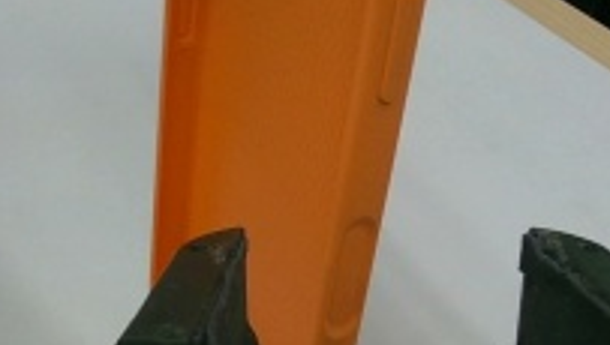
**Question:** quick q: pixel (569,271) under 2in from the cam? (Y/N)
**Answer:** N

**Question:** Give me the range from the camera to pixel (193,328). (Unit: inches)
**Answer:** 3in

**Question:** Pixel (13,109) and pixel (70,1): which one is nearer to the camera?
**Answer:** Pixel (13,109)

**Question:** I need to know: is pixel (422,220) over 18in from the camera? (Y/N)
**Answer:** N

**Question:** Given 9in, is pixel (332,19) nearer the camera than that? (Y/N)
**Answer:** Y

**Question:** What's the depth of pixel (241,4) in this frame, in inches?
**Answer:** 6in

